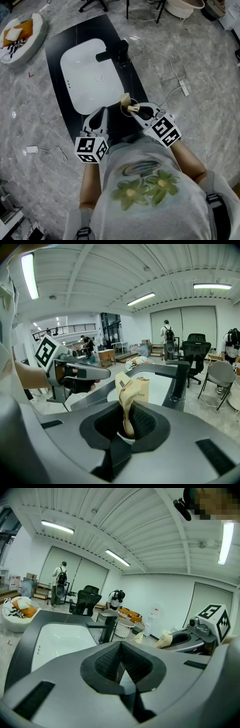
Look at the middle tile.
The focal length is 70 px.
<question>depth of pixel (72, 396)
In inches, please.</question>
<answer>69.4 inches.</answer>
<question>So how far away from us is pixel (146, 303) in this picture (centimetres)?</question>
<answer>299.4 centimetres.</answer>
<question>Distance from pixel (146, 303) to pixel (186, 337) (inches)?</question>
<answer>108.8 inches.</answer>
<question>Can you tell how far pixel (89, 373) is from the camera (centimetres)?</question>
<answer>19.0 centimetres.</answer>
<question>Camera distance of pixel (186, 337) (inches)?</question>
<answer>103.4 inches.</answer>
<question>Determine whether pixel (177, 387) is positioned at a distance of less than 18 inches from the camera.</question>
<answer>Yes.</answer>
